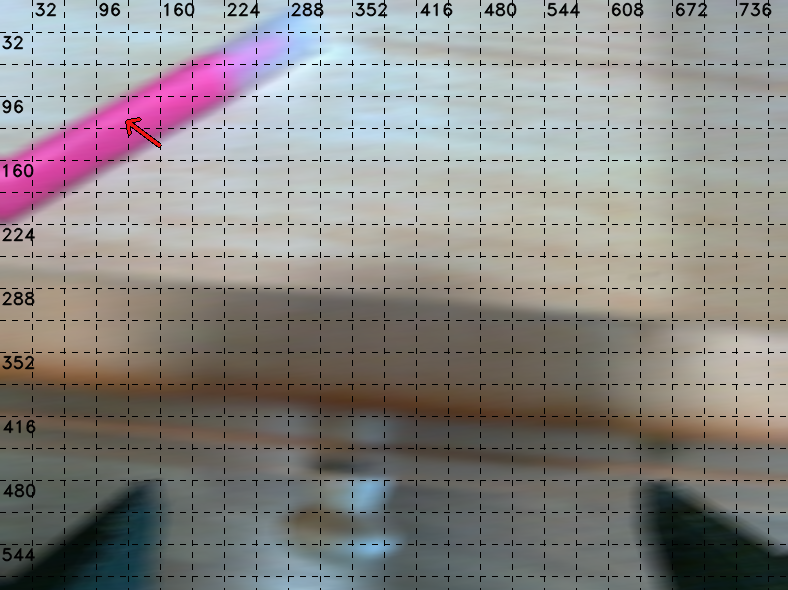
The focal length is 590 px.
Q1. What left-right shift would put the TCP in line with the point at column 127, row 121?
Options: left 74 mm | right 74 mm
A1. left 74 mm

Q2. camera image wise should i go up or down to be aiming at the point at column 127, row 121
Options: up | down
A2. up

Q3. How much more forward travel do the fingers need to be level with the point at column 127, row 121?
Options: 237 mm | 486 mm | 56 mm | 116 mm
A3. 116 mm

